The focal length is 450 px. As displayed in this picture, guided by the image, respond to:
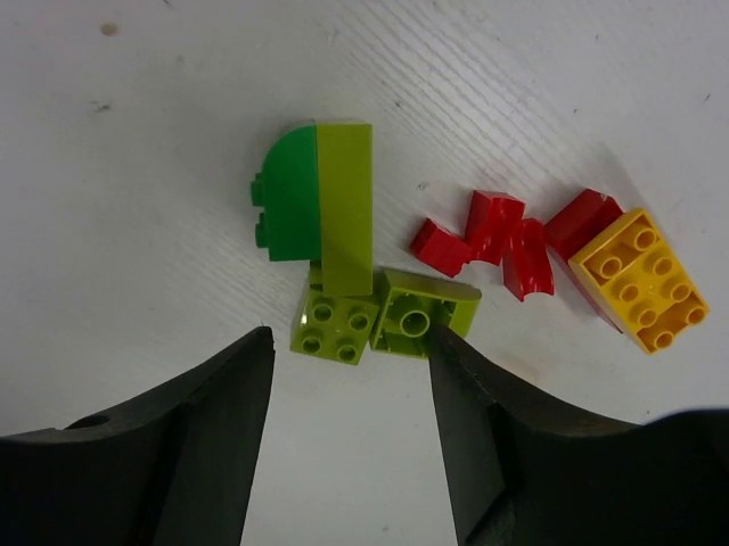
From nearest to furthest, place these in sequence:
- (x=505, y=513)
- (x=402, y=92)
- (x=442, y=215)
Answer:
1. (x=505, y=513)
2. (x=402, y=92)
3. (x=442, y=215)

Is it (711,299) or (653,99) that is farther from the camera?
(711,299)

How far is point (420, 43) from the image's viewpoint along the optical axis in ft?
0.560

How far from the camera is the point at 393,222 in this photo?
197 millimetres

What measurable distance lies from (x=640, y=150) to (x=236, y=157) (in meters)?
0.175

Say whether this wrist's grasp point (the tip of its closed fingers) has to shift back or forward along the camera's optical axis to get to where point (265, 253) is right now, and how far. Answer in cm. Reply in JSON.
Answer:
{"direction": "forward", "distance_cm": 4.6}

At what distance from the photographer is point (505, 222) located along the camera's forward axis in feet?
0.622

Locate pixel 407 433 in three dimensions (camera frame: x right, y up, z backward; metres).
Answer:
(0.022, -0.086, -0.245)

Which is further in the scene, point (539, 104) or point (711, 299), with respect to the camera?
point (711, 299)

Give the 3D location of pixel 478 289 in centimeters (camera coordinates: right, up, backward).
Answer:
(5.4, -0.6, -21.6)

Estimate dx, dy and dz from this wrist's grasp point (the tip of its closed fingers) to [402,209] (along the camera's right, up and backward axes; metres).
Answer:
(0.021, 0.048, -0.046)

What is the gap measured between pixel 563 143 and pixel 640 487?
18.1 centimetres

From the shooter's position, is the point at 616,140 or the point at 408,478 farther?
the point at 408,478

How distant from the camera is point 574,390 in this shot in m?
0.249

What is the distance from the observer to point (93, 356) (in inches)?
7.98

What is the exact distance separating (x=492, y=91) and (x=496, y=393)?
13.7cm

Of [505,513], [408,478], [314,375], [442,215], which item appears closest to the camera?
[505,513]

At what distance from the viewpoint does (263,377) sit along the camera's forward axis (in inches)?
5.31

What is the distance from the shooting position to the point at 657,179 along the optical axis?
205 mm

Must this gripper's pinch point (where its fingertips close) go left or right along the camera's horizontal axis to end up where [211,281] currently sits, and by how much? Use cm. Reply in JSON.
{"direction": "left", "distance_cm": 6.3}

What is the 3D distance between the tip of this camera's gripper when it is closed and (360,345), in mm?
50

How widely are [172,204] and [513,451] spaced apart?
16.3cm

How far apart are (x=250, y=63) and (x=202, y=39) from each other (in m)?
0.018

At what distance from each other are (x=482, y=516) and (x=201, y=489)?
53 mm

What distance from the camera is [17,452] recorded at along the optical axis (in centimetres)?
4.3

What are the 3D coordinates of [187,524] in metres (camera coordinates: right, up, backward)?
(-0.031, -0.044, -0.078)

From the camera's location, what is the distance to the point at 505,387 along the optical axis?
91mm
